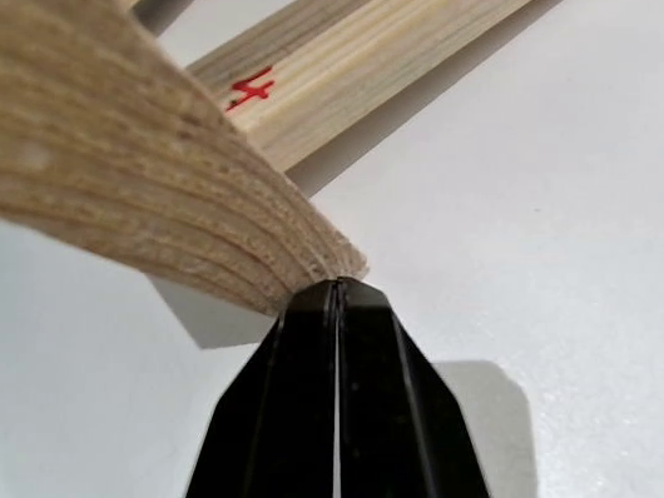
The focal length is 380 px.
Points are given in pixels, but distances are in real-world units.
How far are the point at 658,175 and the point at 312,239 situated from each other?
0.314 ft

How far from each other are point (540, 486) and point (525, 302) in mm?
42

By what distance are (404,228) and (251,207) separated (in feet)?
0.181

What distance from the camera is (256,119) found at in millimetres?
107

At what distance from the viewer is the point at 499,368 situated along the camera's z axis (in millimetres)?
92

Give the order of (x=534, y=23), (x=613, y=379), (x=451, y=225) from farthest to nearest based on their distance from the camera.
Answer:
(x=534, y=23)
(x=451, y=225)
(x=613, y=379)

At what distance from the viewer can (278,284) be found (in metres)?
0.091

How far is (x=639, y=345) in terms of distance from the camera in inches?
3.39

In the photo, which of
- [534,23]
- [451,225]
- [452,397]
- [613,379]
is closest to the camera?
[452,397]

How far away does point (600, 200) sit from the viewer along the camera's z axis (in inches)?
4.10

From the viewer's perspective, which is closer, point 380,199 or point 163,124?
point 163,124

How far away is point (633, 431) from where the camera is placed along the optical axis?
7.9 centimetres

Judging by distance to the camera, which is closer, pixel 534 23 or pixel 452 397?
pixel 452 397

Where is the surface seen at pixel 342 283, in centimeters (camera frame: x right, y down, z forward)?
(0.3, 0.8, 9.1)

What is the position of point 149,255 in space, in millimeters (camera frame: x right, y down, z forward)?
(-33, 1, 70)

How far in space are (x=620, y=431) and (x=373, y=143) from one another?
0.353 feet

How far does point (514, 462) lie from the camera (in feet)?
0.270

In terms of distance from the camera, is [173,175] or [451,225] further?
[451,225]

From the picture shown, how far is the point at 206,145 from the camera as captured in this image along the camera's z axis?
6.8 centimetres

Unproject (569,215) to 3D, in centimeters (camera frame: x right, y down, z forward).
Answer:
(6.5, -0.9, 10.5)

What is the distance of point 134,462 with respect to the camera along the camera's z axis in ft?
0.357

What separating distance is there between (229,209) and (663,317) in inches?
3.99

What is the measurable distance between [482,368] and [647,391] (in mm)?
34
